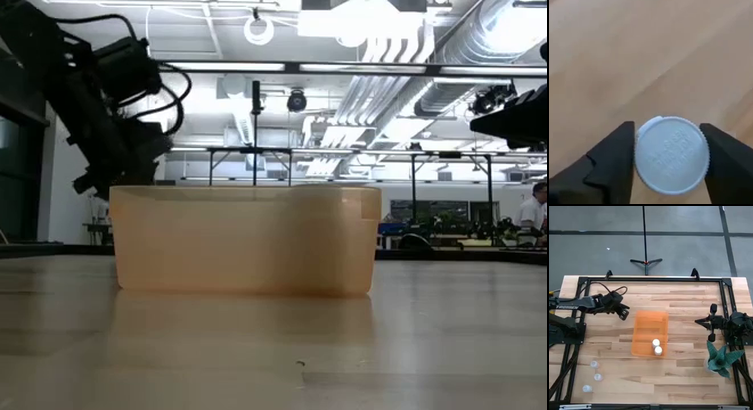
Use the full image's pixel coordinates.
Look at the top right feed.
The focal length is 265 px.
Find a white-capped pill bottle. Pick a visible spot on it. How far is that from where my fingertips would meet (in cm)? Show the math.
Where the fingertips would meet: pixel (671, 137), depth ≈ 11.0 cm
White-capped pill bottle: pixel (671, 155), depth ≈ 9.1 cm
Ahead = object depth − fingertip depth = 9.1 − 11.0 = -1.9 cm
Right of the fingertips ≈ -0.2 cm
Down from the fingertips ≈ 0.3 cm
Total distance = √(ahead² + right² + down²) = √((-1.9)² + (-0.2)² + 0.3²) = 1.9 cm
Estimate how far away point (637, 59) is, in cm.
19.0
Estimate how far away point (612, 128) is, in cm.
17.5
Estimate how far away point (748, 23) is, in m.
0.204
